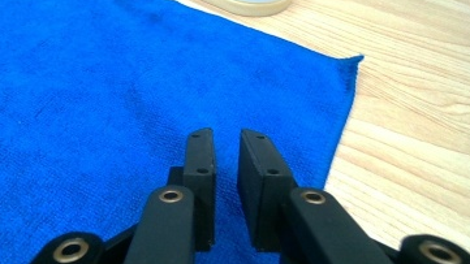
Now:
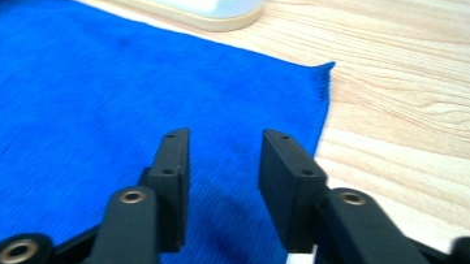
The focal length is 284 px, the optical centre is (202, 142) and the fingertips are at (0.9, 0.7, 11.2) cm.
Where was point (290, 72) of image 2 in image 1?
[318, 62]
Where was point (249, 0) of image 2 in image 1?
out of view
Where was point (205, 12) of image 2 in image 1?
out of view
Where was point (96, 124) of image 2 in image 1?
[130, 94]
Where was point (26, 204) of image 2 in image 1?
[63, 165]
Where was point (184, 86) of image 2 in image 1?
[214, 66]
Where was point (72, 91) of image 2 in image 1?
[104, 61]
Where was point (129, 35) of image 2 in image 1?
[160, 11]
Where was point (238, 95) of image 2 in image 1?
[267, 80]
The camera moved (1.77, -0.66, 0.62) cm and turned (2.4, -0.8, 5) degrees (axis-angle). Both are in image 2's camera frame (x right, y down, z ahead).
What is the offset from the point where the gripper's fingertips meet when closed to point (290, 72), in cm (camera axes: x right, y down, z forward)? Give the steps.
Same point in image 1: (318, 62)
Lens distortion: small
Corrected for the turn = (318, 62) rotated by (-2.4, 0.8, -5) degrees = (314, 64)
Parallax in x = 314 - 290 = 24 px
Pixels from centre = 314 - 202 = 112 px
Depth = (focal length · move right - pixels from centre · move ahead) / parallax = (284 · 1.77 - 112 · 0.62) / 24 = (502.68 - 69.44) / 24 = 433.24 / 24 = 18.1 cm
Right of the camera = (x - centre x) · depth / focal length = (290 - 202) · 18.1 / 284 = 5.6 cm
Down from the camera = (y - centre y) · depth / focal length = (72 - 142) · 18.1 / 284 = -4.5 cm
From the fingertips = (right, down, depth) - fingertips = (5.6, -4.5, 18.1) - (0.9, 0.7, 11.2) = (4.7, -5.2, 6.9) cm
Between the fingers? no
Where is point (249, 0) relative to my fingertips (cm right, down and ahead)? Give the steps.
Same point in image 1: out of view, so can't triangulate
Estimated depth ≈ 19.7 cm
Right of the camera ≈ 3.3 cm
Down from the camera ≈ -10.0 cm
From the fingertips = (right, down, depth) - fingertips = (3.3, -10.0, 19.7) - (0.9, 0.7, 11.2) = (2.4, -10.7, 8.5) cm
Between the fingers? no
